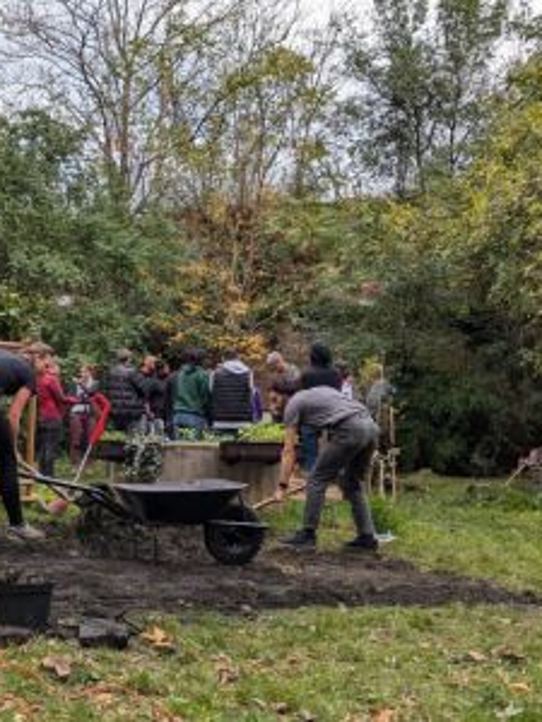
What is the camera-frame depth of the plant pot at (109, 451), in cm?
1013.3
